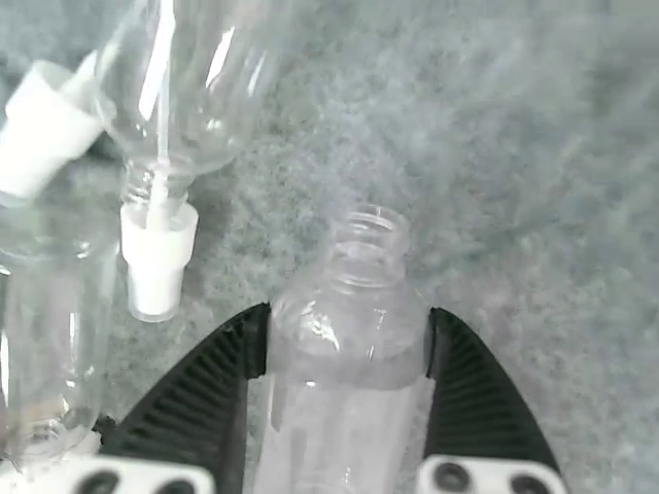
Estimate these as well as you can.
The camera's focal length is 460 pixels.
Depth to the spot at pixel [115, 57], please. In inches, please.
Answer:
About 5.4 inches.
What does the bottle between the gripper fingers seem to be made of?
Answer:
Clear plastic
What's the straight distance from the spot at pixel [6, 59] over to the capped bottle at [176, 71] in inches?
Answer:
About 2.2 inches apart.
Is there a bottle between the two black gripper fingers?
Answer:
Yes, there is.
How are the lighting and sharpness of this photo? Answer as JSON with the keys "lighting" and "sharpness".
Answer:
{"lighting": "bright", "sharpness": "somewhat blurry"}
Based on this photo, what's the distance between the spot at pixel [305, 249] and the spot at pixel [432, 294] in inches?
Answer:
Straight line: 2.0 inches.
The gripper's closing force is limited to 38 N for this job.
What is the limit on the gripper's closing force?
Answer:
The closing force is limited to 38 N.
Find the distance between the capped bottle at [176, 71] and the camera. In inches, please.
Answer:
5.4 inches from the camera.
